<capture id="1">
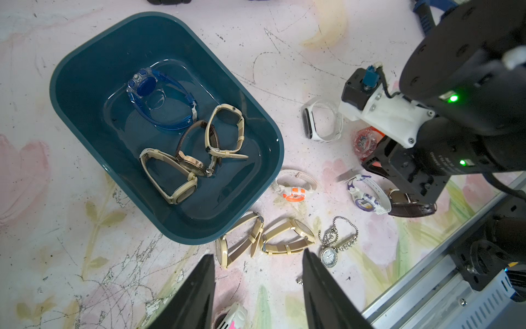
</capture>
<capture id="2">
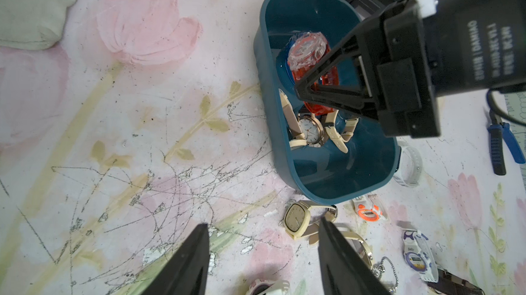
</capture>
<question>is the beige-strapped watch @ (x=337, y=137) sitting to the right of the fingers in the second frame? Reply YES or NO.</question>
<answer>YES</answer>
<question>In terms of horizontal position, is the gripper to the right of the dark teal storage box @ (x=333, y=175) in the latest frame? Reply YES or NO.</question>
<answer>NO</answer>
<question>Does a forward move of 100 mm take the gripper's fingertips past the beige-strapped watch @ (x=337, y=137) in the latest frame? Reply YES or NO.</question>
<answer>NO</answer>
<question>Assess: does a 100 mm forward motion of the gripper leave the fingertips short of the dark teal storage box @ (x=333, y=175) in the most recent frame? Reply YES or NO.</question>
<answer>YES</answer>
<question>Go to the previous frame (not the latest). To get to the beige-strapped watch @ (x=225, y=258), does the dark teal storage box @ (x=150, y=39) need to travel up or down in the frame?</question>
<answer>down</answer>
